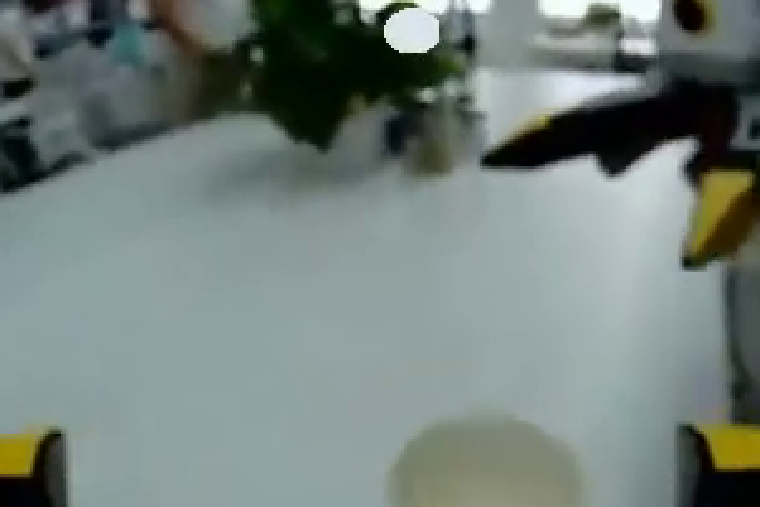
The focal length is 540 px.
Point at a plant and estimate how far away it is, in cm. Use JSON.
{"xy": [316, 59], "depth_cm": 74.1}
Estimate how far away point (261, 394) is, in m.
0.390
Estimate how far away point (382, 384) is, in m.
0.393
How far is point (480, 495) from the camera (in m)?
0.177
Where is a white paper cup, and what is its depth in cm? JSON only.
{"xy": [486, 493], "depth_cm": 17.7}
